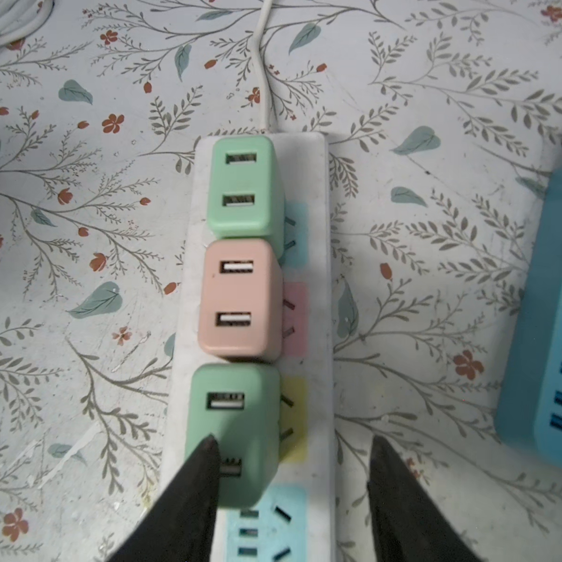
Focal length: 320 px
sideways move to the green adapter located at x=234, y=391 ... left: 0.018 metres
Image up/down needed from the gripper axis for the pink socket located at x=241, y=307 ... up
the pink socket located at x=241, y=307 L/R of the jaws ... left
required vertical TCP shift to the green adapter located at x=234, y=391, wrist frame ... up: 0.009 metres
